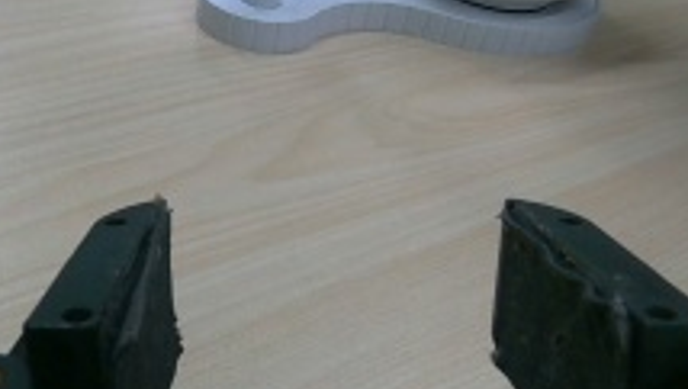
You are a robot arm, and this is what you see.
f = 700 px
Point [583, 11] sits 39.4 centimetres from the camera.
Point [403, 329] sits 20.4 centimetres from the camera.
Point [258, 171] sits 24.6 centimetres from the camera.
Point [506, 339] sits 10.2 centimetres from the camera.
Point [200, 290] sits 19.8 centimetres from the camera.
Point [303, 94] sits 29.4 centimetres from the camera.
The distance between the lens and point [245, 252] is 21.4 centimetres.
